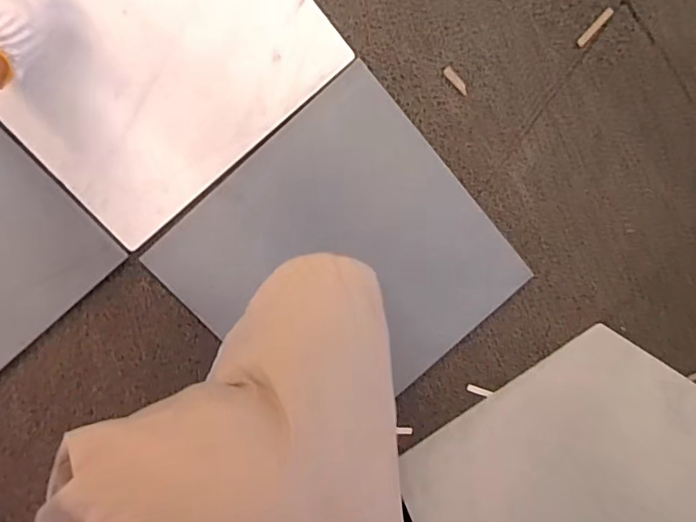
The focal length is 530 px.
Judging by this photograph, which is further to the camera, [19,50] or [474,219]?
[474,219]

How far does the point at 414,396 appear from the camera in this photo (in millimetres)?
617

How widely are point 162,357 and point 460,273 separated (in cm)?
34.1

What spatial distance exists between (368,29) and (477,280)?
0.292 meters

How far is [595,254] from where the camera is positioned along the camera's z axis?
0.613 m

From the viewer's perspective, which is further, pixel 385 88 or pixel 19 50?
pixel 385 88

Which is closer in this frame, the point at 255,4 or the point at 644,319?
the point at 255,4

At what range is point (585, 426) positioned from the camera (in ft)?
1.684

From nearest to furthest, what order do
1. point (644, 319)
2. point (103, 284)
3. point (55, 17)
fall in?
point (55, 17)
point (103, 284)
point (644, 319)

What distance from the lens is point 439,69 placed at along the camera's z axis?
1.833ft

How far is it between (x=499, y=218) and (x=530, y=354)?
6.62 inches

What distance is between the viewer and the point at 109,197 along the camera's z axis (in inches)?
21.17

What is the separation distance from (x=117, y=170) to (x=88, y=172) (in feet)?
0.094

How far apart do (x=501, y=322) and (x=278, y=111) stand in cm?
34.1

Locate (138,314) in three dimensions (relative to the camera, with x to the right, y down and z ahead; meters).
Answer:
(-0.224, 0.057, 0.566)

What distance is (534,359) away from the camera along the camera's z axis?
62.8 cm

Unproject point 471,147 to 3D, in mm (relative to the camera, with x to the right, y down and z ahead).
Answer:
(134, -123, 577)

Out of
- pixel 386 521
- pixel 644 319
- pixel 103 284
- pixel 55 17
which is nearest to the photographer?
pixel 386 521

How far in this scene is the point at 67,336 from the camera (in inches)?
22.16

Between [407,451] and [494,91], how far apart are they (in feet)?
1.389

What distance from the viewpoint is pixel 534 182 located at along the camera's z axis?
1.934ft

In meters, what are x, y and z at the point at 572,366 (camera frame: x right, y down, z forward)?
(0.251, 0.118, 0.593)

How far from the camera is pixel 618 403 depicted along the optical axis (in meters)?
0.513
